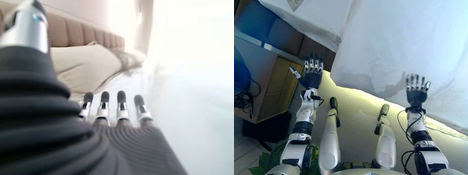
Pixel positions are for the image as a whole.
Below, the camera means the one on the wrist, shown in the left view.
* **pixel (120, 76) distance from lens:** 766 mm
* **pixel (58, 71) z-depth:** 527 mm
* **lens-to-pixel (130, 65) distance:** 964 mm
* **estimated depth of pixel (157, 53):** 2795 mm
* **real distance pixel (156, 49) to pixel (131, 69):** 2163 mm
